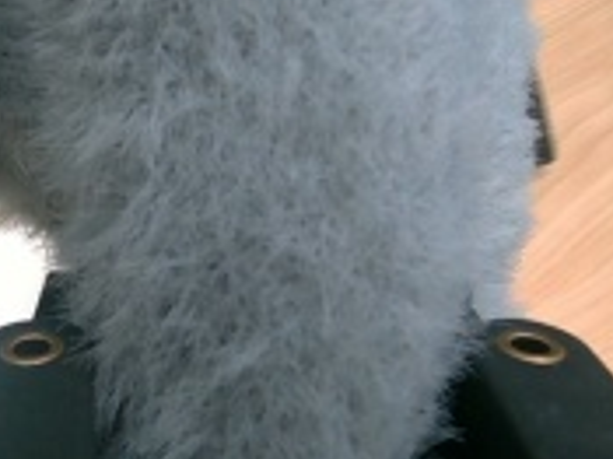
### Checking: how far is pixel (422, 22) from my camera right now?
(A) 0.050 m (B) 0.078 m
B

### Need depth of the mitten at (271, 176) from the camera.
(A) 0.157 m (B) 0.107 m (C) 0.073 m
C

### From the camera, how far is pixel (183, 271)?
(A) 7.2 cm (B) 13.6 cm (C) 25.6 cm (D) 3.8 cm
A

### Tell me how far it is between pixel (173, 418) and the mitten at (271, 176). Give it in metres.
0.025 m

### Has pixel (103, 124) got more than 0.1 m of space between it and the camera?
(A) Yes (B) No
B

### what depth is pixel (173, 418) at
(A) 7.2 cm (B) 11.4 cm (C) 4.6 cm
A

